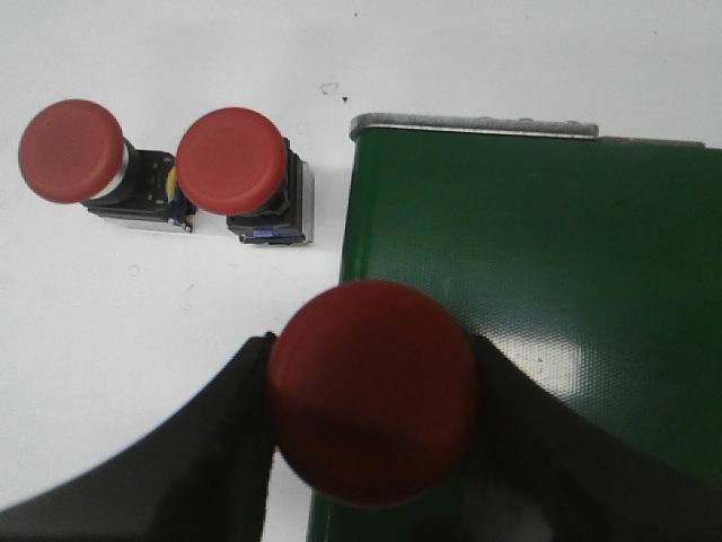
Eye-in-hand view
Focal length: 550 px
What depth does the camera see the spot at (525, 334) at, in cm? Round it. 17cm
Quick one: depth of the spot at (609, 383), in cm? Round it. 17cm
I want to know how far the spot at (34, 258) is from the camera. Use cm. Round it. 27cm
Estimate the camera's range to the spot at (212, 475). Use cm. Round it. 8cm
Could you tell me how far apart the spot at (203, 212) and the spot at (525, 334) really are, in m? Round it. 0.16m
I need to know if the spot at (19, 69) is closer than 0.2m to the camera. nope
